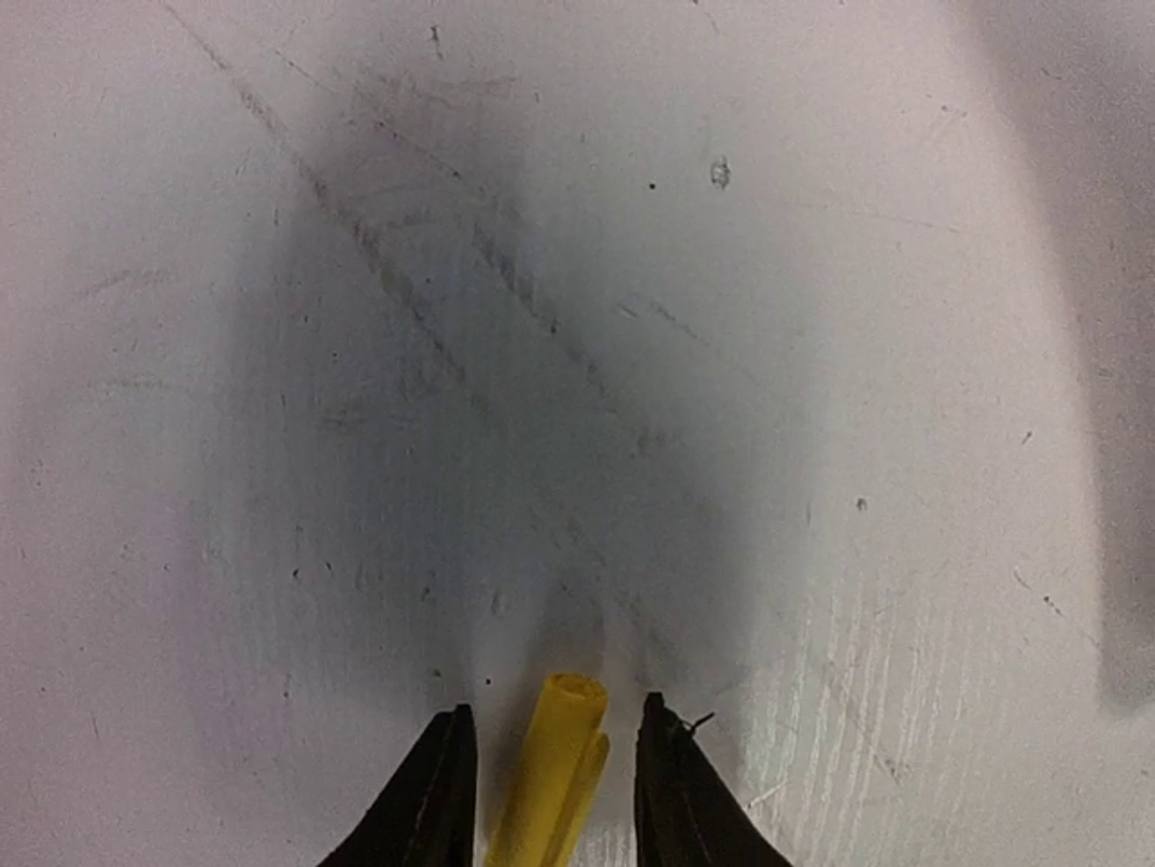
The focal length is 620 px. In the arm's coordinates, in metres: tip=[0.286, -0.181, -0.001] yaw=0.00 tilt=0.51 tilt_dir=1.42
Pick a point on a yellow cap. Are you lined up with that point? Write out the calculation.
Yellow cap: pixel (563, 750)
Going straight down, the gripper lands at: (564, 733)
Error right in the image: about 0.000 m
Error up in the image: about -0.003 m
Image right, in the arm's axes = (cos(yaw), sin(yaw)) = (cos(0.00), sin(0.00)) = (1.000, 0.000)
Image up, in the arm's axes = (-sin(yaw), cos(yaw)) = (0.000, 1.000)
Move = error right * image right + error up * image up = 0.000 * (1.000, 0.000) + (-0.003) * (0.000, 1.000) = (0.000, -0.003) m
Goal = tip + move = (0.286, -0.181) + (0.000, -0.003) = (0.286, -0.184) m
Distance to move = sqrt(0.000^2 + (-0.003)^2) = 0.003 m
Lined up (within 0.02 m)? 0.003 < 0.02, so yes
